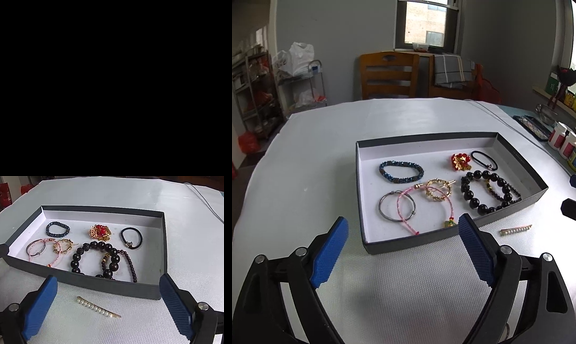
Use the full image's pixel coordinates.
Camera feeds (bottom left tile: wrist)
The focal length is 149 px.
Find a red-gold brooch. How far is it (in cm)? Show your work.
Position in the image: (100, 232)
Opposite edges: (89, 230), (110, 235)
Apparent size = √((110 − 89)² + (235 − 230)²) = 22 px
Real size ≈ 4.3 cm
Distance from the camera = focal length × real size ÷ apparent size = 149 × 4.3 ÷ 22 = 29.1 cm
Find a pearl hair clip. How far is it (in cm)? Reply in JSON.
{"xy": [99, 307], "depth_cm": 18.6}
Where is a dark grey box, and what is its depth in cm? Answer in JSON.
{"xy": [109, 284], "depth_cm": 18.4}
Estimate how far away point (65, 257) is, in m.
0.262
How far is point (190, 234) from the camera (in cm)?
28.0
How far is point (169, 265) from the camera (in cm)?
23.0
